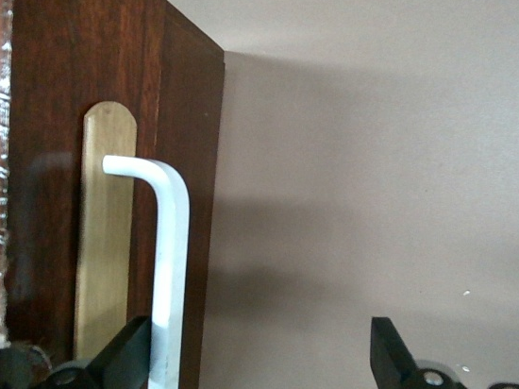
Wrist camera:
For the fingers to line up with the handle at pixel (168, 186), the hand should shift 3.5 cm to the left.
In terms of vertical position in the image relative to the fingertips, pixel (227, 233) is further up.
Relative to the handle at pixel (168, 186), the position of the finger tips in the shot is lower.
